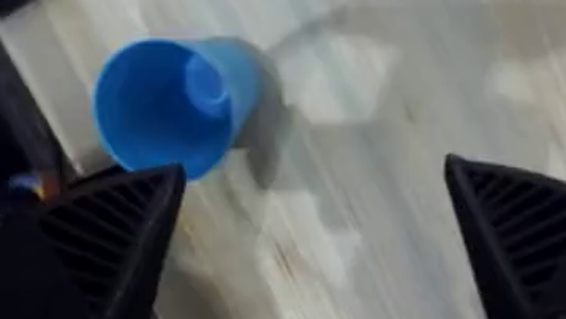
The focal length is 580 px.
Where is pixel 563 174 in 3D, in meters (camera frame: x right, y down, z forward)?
(0.176, 0.009, 0.357)

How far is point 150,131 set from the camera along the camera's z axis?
350 millimetres

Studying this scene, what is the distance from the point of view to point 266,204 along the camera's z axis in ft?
1.333

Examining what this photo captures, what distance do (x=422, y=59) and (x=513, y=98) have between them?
0.060m

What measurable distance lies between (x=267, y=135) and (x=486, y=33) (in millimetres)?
154

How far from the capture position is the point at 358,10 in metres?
0.355

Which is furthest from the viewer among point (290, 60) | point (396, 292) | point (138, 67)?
point (396, 292)

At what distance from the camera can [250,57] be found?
1.242ft

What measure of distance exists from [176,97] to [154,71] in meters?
0.034

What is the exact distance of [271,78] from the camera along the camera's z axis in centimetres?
38.0

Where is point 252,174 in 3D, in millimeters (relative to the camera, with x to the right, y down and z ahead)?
(-21, 10, 402)

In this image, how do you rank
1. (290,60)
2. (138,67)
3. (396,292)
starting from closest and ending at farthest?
(138,67)
(290,60)
(396,292)

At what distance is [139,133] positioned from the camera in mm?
340

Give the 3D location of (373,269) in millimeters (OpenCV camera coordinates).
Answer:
(63, 76, 403)

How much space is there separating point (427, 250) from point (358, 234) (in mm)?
48

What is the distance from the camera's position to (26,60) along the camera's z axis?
0.414 m

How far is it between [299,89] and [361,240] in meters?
0.113

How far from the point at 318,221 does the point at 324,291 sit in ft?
0.173

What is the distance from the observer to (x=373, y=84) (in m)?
0.366

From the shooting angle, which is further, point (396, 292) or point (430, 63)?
point (396, 292)

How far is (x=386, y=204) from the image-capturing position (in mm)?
388

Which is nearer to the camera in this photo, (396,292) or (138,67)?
(138,67)

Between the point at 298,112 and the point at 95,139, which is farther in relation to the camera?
the point at 95,139
